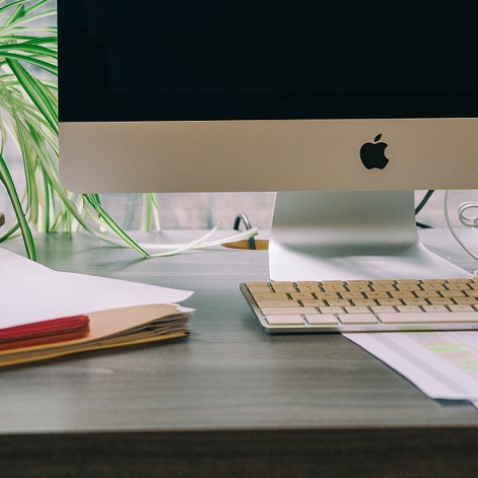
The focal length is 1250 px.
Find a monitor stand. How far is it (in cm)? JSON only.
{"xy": [350, 237], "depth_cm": 117.9}
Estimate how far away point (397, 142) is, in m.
1.10
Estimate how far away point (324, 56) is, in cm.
110.0
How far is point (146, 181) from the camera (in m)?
1.09
